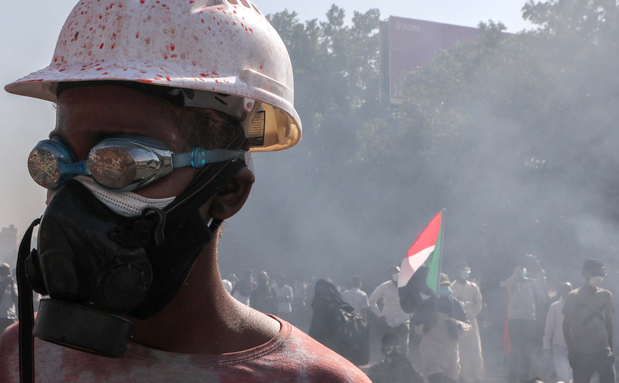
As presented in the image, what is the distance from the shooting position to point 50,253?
115cm

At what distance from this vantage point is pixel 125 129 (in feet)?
3.92

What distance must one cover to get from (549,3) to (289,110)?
63.1 ft

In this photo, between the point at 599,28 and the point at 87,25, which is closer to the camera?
the point at 87,25

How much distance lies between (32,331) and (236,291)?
1276 centimetres

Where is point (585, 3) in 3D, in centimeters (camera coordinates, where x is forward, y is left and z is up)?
(1643, -732, 499)

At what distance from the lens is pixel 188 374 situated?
1214 millimetres

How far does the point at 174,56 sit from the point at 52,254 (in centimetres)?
46

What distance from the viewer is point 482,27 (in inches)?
894

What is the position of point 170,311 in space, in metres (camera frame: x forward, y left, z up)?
(1.31, 0.30, -0.26)

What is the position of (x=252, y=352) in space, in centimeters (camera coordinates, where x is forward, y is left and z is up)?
(129, 12, -34)

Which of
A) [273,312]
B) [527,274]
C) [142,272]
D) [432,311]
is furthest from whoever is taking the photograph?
[273,312]

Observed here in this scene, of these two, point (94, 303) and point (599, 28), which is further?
point (599, 28)

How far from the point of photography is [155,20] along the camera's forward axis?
1.24 metres

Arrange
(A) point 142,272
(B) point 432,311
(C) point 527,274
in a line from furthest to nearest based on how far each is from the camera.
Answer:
(C) point 527,274
(B) point 432,311
(A) point 142,272

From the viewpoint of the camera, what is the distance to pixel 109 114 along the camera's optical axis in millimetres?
1201

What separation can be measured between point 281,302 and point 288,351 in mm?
13779

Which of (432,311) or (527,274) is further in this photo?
(527,274)

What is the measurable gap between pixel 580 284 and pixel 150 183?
53.8 feet

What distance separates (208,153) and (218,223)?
17 cm

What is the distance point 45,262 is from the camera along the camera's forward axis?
3.79 feet

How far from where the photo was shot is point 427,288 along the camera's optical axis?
24.9ft

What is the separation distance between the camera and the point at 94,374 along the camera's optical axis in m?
1.20
